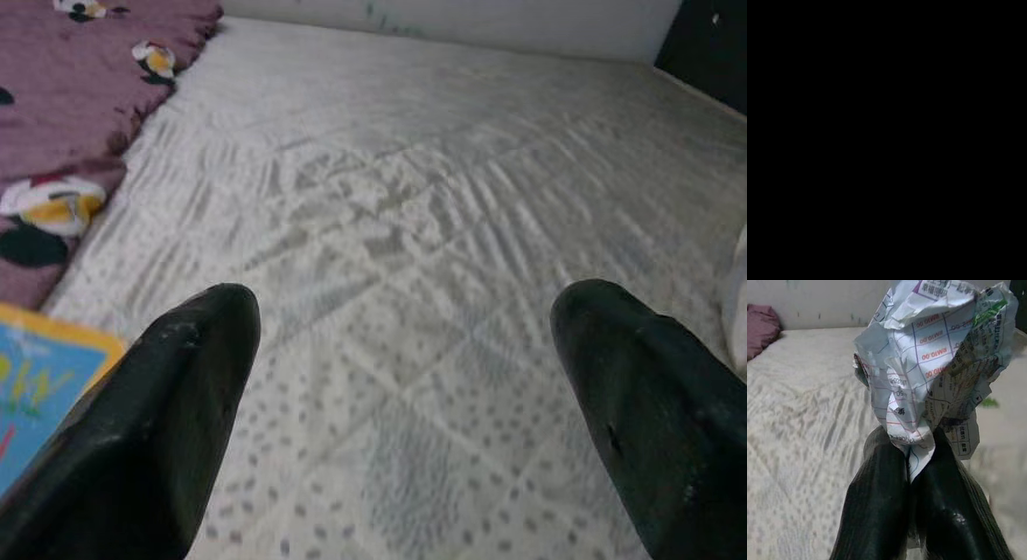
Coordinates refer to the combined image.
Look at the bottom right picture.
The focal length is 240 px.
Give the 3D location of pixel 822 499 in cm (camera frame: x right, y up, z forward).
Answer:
(-11.0, -13.7, 40.4)

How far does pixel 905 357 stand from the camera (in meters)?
0.067

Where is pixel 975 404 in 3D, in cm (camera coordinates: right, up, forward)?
(3.5, 0.6, 9.3)

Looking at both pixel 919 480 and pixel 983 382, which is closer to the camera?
pixel 919 480

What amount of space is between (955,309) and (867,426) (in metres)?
0.515

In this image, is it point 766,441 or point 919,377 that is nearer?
point 919,377

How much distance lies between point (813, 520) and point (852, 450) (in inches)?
6.55

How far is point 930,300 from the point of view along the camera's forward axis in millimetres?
64

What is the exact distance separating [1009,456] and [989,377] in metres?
0.272

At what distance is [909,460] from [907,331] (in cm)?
3.7

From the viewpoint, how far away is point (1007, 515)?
0.318 m

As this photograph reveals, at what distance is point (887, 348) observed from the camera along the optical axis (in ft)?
0.233

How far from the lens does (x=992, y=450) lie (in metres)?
0.326

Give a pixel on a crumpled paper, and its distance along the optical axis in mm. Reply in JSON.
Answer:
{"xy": [933, 356], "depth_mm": 64}

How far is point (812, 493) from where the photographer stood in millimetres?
416

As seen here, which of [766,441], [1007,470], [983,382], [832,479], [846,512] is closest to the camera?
[846,512]

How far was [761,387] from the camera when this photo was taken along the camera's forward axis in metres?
0.775

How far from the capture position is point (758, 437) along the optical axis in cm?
55.5
